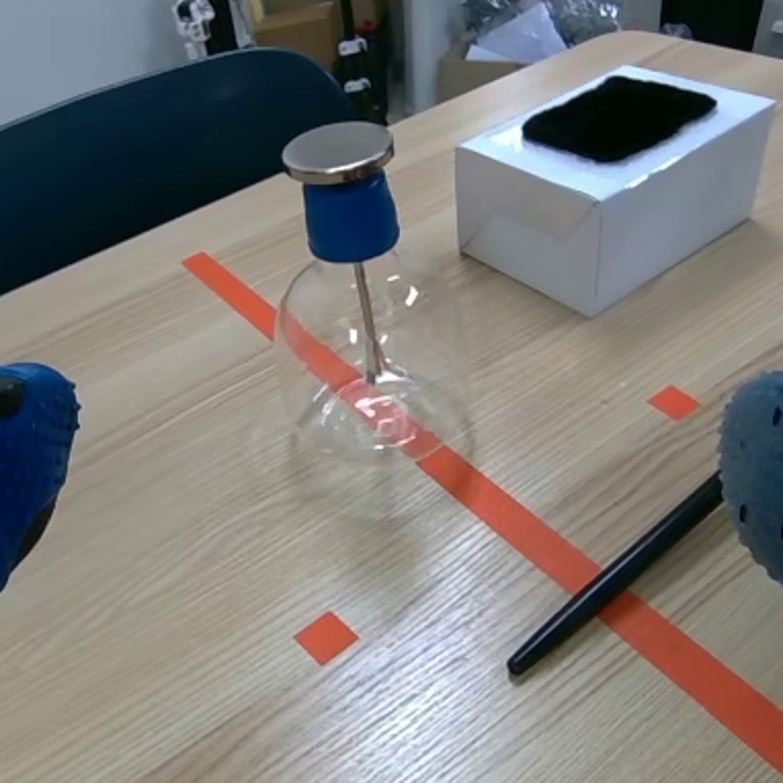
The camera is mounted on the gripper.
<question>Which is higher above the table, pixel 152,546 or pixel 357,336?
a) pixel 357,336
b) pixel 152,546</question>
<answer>a</answer>
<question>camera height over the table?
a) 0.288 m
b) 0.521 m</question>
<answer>a</answer>
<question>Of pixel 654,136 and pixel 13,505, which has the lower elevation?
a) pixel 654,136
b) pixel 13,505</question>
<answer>a</answer>
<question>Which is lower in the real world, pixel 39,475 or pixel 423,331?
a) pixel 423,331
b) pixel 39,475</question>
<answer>a</answer>
